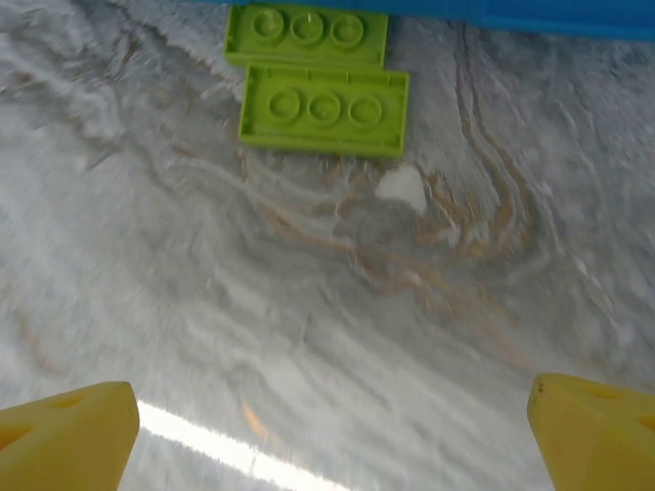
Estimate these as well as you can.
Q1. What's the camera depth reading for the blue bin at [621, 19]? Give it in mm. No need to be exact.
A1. 136 mm

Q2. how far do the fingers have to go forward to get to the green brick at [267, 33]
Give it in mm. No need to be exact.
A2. 111 mm

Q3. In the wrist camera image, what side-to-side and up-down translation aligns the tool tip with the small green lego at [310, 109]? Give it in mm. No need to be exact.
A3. 8 mm left, 53 mm up

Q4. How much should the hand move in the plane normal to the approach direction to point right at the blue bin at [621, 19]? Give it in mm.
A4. 99 mm right, 84 mm up

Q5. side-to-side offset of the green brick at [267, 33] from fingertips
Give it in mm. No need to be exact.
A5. 25 mm left

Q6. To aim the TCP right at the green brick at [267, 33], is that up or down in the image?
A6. up

